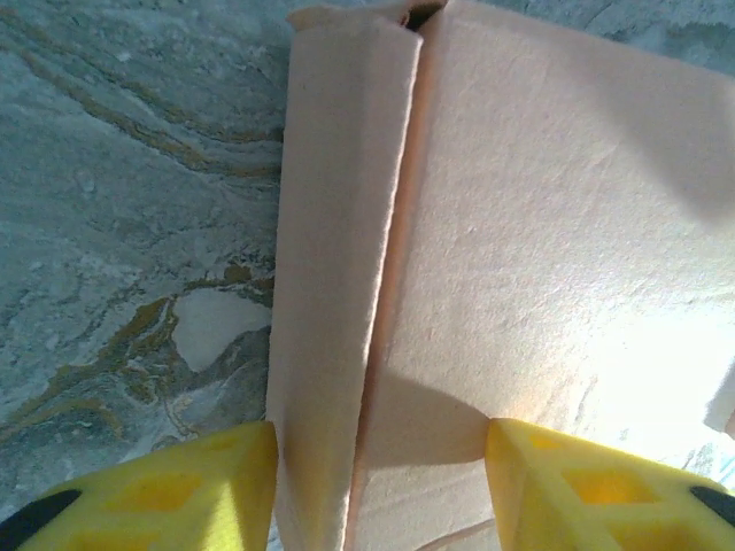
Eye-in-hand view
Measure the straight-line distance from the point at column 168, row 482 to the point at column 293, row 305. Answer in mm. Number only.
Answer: 37
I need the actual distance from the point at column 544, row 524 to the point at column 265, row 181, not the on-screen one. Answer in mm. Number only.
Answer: 77
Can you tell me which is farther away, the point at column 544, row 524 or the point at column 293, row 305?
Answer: point at column 293, row 305
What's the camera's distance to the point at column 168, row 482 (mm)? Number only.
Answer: 71
